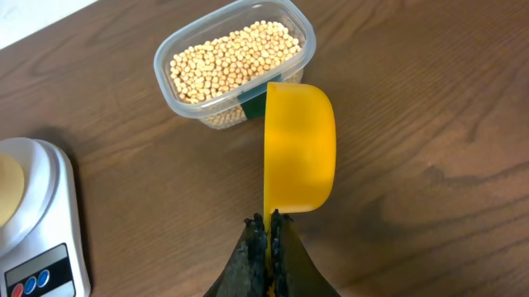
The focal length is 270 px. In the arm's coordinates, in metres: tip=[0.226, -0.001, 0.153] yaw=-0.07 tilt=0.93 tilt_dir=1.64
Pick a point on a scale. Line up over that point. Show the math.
Scale: at (41, 240)
Spot straight below the gripper: (296, 272)
Error right in the image ≈ -0.258 m
Error up in the image ≈ 0.029 m
Image right, in the arm's axes = (cos(yaw), sin(yaw)) = (cos(-0.07), sin(-0.07)) = (0.998, -0.070)
Image up, in the arm's axes = (-sin(yaw), cos(yaw)) = (0.070, 0.998)
Move = error right * image right + error up * image up = -0.258 * (0.998, -0.070) + 0.029 * (0.070, 0.998) = (-0.255, 0.047) m
Goal = tip + move = (0.226, -0.001) + (-0.255, 0.047) = (-0.029, 0.046) m
Distance to move = sqrt((-0.255)^2 + 0.047^2) = 0.259 m
Lined up before the move (within 0.02 m)? 0.259 >= 0.02, so no
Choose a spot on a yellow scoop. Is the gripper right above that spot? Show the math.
Yellow scoop: at (299, 148)
Spot straight below the gripper: (296, 272)
Error right in the image ≈ 0.016 m
Error up in the image ≈ 0.034 m
Image right, in the arm's axes = (cos(yaw), sin(yaw)) = (cos(-0.07), sin(-0.07)) = (0.998, -0.070)
Image up, in the arm's axes = (-sin(yaw), cos(yaw)) = (0.070, 0.998)
Move = error right * image right + error up * image up = 0.016 * (0.998, -0.070) + 0.034 * (0.070, 0.998) = (0.018, 0.033) m
Goal = tip + move = (0.226, -0.001) + (0.018, 0.033) = (0.244, 0.032) m
Distance to move = sqrt(0.018^2 + 0.033^2) = 0.038 m
Lined up (within 0.02 m)? 0.038 >= 0.02, so no
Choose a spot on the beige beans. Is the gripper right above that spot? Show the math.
Beige beans: at (232, 59)
Spot straight below the gripper: (296, 272)
Error right in the image ≈ -0.052 m
Error up in the image ≈ 0.204 m
Image right, in the arm's axes = (cos(yaw), sin(yaw)) = (cos(-0.07), sin(-0.07)) = (0.998, -0.070)
Image up, in the arm's axes = (-sin(yaw), cos(yaw)) = (0.070, 0.998)
Move = error right * image right + error up * image up = -0.052 * (0.998, -0.070) + 0.204 * (0.070, 0.998) = (-0.038, 0.207) m
Goal = tip + move = (0.226, -0.001) + (-0.038, 0.207) = (0.188, 0.206) m
Distance to move = sqrt((-0.038)^2 + 0.207^2) = 0.210 m
Lined up (within 0.02 m)? 0.210 >= 0.02, so no
